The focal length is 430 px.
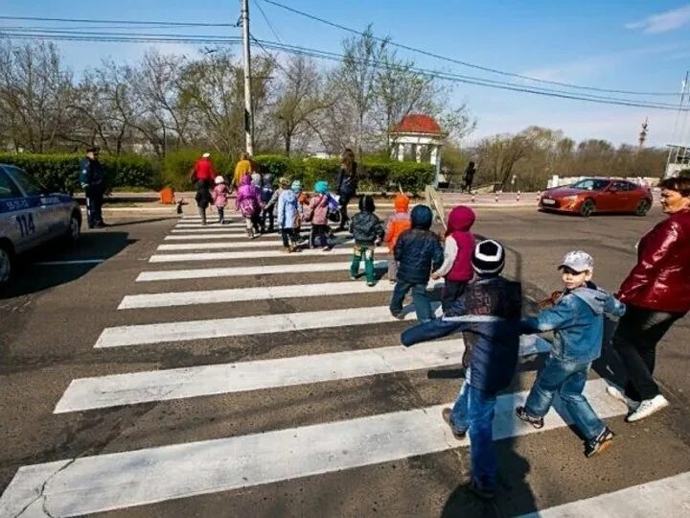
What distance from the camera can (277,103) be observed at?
30.1 m

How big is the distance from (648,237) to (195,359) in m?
4.13

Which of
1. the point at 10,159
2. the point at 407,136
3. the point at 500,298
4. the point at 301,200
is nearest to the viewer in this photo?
the point at 500,298

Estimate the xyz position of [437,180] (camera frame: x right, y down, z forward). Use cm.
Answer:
(507, -428, 2383)

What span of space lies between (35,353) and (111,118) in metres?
30.7

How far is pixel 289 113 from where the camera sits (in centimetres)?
3062

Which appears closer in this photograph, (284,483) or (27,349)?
(284,483)

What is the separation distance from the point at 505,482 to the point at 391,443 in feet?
2.56

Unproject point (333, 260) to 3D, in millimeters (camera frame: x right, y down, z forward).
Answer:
(-209, 27, 8227)

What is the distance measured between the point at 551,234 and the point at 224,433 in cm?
1159

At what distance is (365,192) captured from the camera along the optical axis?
19.3 m

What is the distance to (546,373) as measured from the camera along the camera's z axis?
3131 mm

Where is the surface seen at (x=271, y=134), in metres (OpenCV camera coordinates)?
(-5.24, -8.86, 31.05)

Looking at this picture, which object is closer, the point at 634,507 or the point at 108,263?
the point at 634,507

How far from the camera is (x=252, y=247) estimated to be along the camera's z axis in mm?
9188

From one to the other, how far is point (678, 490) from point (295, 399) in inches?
106

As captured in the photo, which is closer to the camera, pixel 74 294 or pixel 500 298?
pixel 500 298

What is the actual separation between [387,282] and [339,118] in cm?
2138

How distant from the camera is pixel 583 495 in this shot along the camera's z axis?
268 centimetres

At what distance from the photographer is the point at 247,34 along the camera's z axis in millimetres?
16531

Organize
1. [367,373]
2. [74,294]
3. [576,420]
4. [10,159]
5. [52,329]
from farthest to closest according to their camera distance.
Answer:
1. [10,159]
2. [74,294]
3. [52,329]
4. [367,373]
5. [576,420]

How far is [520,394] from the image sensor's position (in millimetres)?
3789

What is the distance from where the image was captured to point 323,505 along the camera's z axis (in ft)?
8.39
